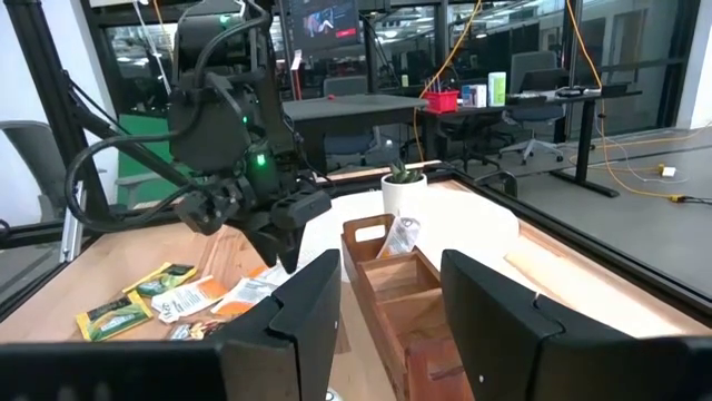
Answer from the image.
> Self-check: in my camera frame, up or down to aim at the wooden box at x=396, y=280? Answer in a sentence.
It has to go down to point at the wooden box at x=396, y=280.
> How far is it, along the gripper's heading, from the fingertips to the wooden box at x=396, y=280? Tell me briefly.
26 centimeters in the pointing direction.
